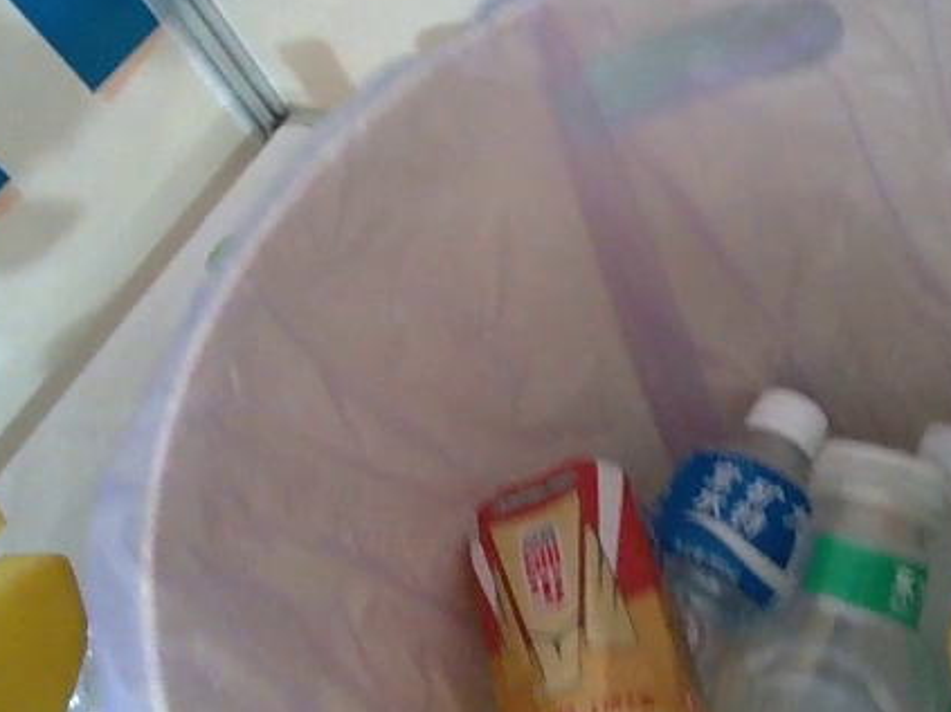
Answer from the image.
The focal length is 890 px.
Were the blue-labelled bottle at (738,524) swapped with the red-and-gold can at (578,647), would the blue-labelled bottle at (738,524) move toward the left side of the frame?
yes
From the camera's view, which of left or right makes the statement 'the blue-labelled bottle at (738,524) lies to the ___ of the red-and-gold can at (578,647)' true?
right
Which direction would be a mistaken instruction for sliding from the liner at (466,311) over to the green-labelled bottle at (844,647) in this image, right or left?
left
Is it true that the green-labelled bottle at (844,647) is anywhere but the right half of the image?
no
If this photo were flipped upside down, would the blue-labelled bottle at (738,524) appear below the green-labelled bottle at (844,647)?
yes
